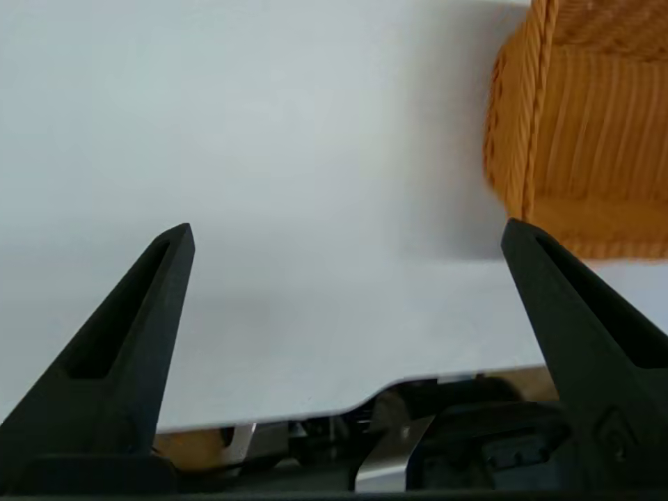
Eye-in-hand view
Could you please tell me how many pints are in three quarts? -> Six pints
Distance of the surface at (181,197) from the lens? -> About 0.319 m.
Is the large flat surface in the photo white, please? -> Yes, it is.
Tell me the distance from the camera to the surface at (245,188). -> About 0.329 m.
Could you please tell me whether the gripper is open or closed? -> The gripper is open.
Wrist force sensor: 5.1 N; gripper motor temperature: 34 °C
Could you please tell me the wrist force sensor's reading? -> 5.1 N
So how far away from us is the basket seen at (621,139) in this picture? -> About 0.392 m.
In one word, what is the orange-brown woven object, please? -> Basket
Is the camera closer to the surface at (664,392) than to the surface at (55,322)? -> Yes.
